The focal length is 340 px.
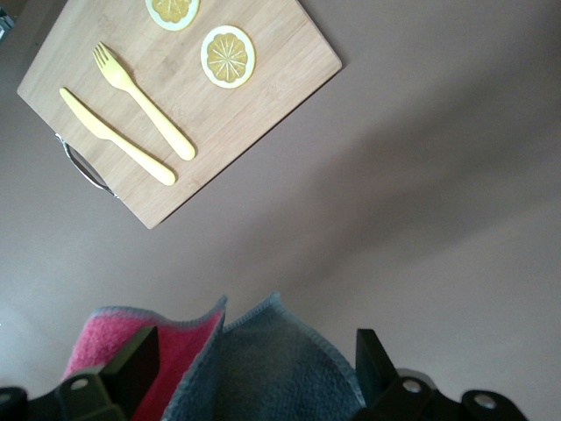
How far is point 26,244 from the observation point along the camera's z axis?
56.1cm

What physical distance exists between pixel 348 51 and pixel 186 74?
175 mm

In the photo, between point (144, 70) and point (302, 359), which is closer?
point (302, 359)

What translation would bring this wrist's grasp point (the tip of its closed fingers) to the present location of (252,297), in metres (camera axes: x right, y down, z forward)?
(-0.035, 0.068, 0.341)

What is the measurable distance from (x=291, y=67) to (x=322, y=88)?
39 millimetres

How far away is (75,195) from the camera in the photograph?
1.615 feet

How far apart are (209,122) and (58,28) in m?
0.20

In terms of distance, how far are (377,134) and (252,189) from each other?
163 millimetres

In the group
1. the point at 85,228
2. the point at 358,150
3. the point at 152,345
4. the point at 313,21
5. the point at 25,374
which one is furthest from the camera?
the point at 25,374

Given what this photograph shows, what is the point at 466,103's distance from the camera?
334mm

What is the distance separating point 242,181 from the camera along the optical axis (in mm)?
425

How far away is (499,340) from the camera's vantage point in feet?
1.45

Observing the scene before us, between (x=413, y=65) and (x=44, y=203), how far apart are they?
1.772 feet

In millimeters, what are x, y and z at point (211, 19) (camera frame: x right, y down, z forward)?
(-72, -194, 340)

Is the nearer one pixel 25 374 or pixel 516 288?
pixel 516 288

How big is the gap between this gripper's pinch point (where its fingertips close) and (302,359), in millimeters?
38

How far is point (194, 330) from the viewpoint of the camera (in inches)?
7.57

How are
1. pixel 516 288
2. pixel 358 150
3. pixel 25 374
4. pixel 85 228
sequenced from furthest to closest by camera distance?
pixel 25 374, pixel 85 228, pixel 516 288, pixel 358 150

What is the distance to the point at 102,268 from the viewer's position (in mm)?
547

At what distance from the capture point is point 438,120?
0.35 meters

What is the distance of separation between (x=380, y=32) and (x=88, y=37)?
1.042ft

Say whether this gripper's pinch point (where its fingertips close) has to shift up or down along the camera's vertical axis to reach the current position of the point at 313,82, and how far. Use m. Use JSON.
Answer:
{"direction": "up", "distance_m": 0.192}

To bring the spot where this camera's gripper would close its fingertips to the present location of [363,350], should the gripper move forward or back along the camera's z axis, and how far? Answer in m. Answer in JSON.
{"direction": "back", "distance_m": 0.030}

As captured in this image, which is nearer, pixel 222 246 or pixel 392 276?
pixel 392 276

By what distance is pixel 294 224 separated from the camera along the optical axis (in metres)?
0.44

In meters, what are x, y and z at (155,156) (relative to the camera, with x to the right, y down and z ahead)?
(-0.159, -0.069, 0.422)

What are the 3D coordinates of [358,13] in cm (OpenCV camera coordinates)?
(7.2, -18.9, 32.1)
